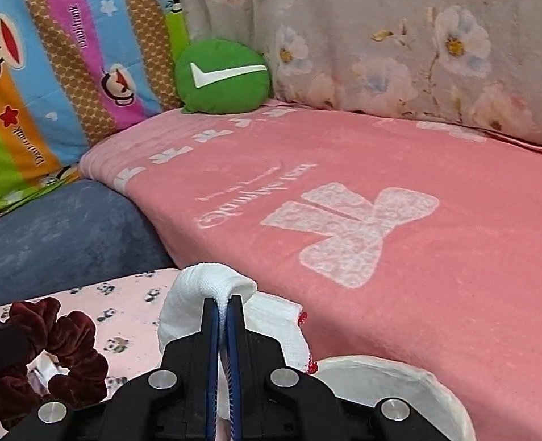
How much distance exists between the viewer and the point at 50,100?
0.881m

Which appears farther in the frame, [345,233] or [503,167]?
[503,167]

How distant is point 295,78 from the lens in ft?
3.721

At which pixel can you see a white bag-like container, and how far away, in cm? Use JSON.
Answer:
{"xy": [438, 392], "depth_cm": 30.9}

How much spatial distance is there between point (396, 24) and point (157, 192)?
2.422ft

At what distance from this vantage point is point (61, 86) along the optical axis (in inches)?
35.10

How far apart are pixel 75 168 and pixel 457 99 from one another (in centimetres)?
118.8

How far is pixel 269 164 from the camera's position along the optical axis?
0.779 meters

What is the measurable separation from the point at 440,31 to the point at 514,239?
0.556 metres

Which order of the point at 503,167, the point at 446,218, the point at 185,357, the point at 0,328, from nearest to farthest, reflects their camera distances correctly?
the point at 185,357 < the point at 0,328 < the point at 446,218 < the point at 503,167

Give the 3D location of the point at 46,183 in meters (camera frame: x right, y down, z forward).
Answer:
(-0.728, -0.126, 0.980)

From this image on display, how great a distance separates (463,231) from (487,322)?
0.177 metres

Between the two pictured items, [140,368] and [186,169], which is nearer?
[140,368]

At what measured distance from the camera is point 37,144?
89.9cm

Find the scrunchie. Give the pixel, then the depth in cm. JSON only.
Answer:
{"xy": [63, 355], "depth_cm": 15.4}

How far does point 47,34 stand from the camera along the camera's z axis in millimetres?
786

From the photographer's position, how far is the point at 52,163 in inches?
38.04

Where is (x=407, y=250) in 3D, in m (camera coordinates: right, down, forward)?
(0.195, 0.041, 0.474)

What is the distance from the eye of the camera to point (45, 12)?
29.50 inches
